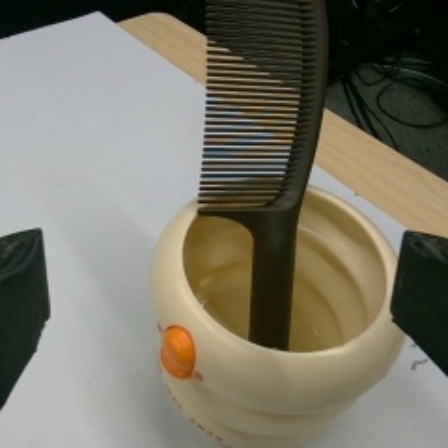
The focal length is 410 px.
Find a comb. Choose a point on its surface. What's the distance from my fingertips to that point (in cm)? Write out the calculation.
Where the fingertips would meet: at (218, 247), depth ≈ 11.2 cm
Comb: at (267, 34), depth ≈ 14.7 cm
Forward = object depth − fingertip depth = 14.7 − 11.2 = 3.5 cm
Right of the fingertips ≈ 2.1 cm
Down from the fingertips ≈ -7.5 cm
Total distance = √(forward² + right² + down²) = √(3.5² + 2.1² + (-7.5)²) = 8.5 cm
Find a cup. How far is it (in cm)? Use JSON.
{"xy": [262, 396], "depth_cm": 13.7}
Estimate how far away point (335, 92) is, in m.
1.557
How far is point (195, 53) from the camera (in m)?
0.475
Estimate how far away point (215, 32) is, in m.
0.150
